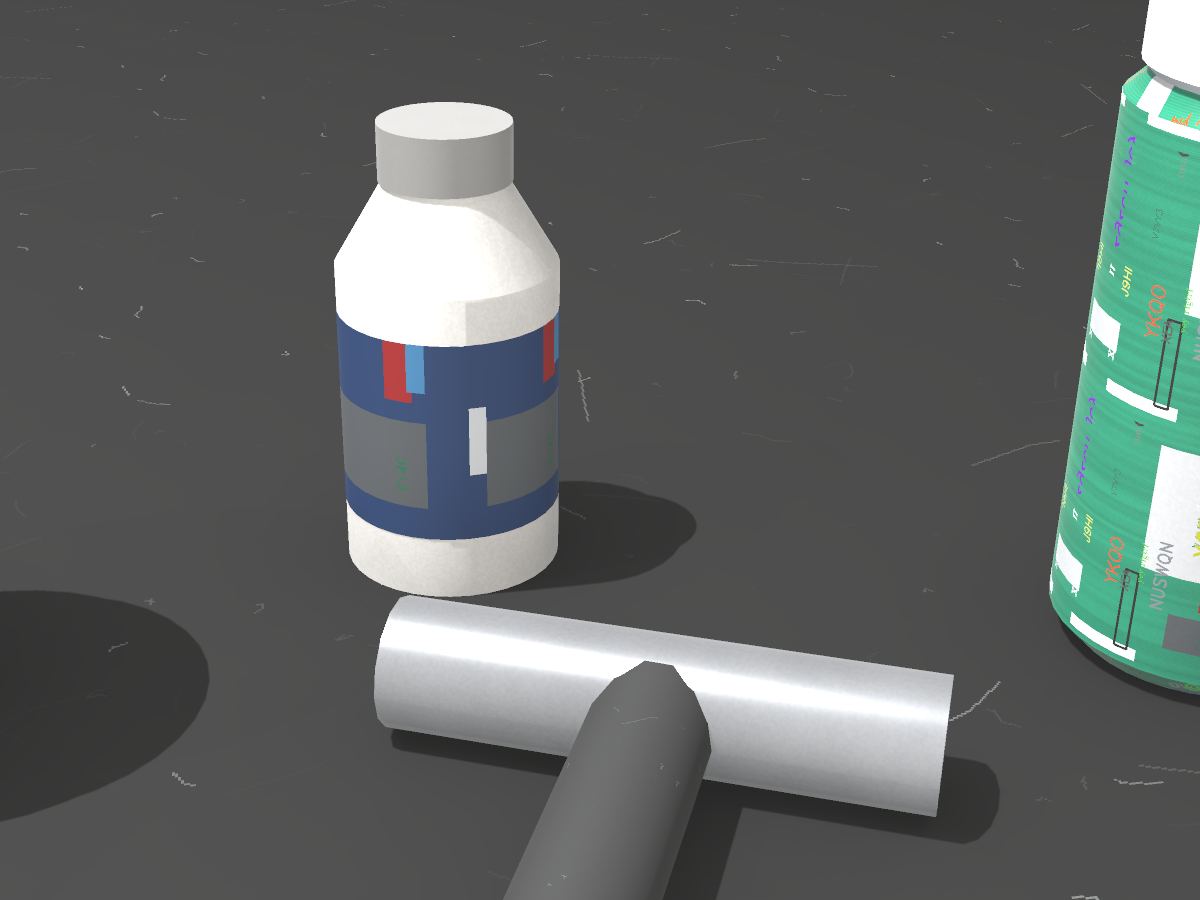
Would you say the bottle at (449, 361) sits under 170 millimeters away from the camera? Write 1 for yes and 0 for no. 0
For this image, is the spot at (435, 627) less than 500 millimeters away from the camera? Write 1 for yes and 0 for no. 1
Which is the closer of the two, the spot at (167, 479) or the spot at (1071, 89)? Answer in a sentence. Pretty sure it's the spot at (167, 479).
